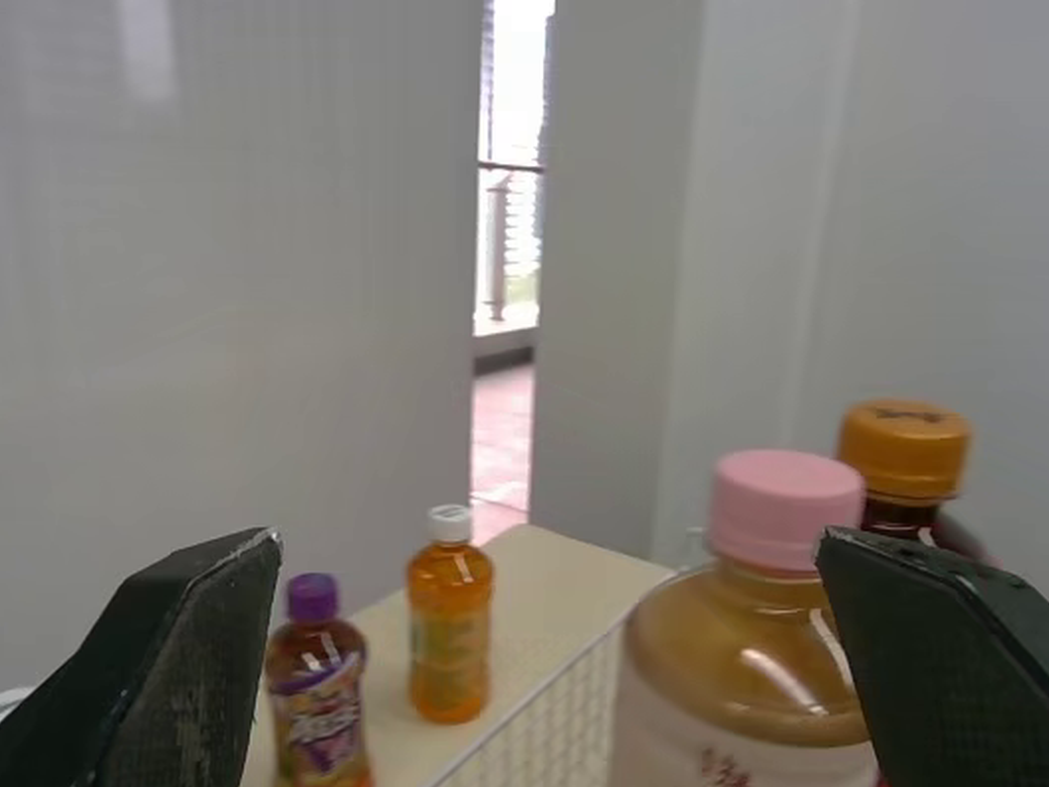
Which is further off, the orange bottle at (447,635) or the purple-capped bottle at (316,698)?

The orange bottle.

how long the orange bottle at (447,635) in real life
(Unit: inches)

Approximately 6.3in.

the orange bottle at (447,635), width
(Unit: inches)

Approximately 2.3in.

